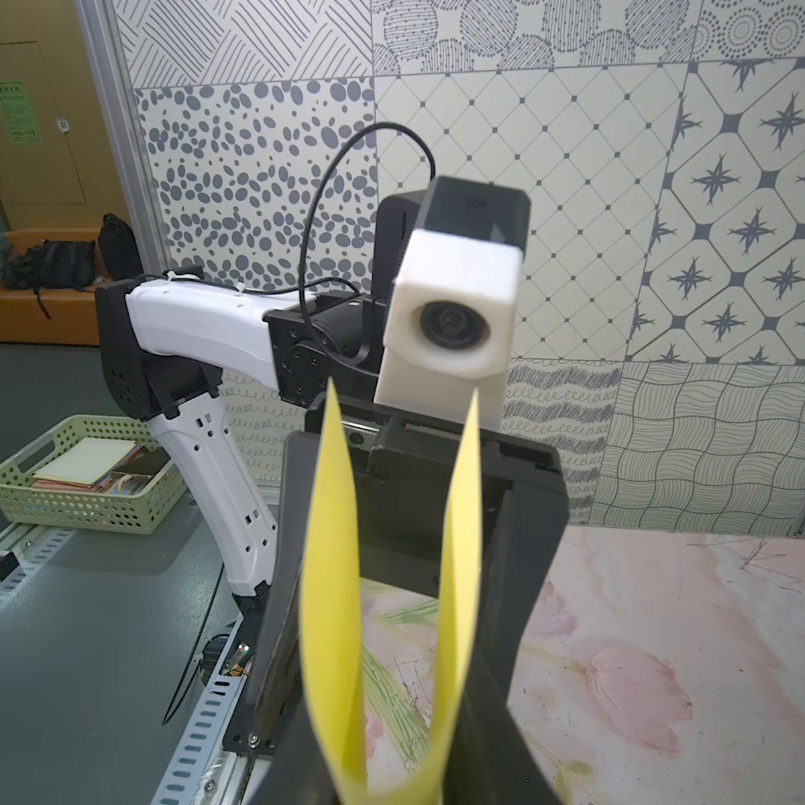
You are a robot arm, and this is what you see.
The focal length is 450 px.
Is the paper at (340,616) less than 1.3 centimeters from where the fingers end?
nope
